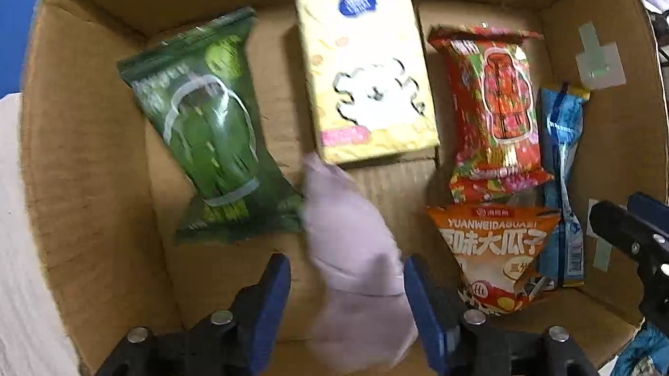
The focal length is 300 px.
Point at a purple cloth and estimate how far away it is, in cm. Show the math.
Position in the image: (363, 326)
Opposite edges: (314, 264), (399, 259)
Size in pixels = √((399 − 314)² + (264 − 259)²) = 85 px
Actual size ≈ 4.7 cm
Depth = focal length × actual size / size in pixels = 300 × 4.7 / 85 = 16.6 cm
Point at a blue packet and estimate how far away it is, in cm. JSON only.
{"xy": [561, 260], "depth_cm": 18.1}
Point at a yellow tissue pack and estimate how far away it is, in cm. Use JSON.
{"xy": [363, 47], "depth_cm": 13.6}
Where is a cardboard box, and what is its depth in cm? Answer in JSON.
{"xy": [108, 195], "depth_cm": 12.7}
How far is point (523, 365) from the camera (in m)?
0.060
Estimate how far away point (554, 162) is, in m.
0.174
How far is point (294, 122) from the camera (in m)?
0.177
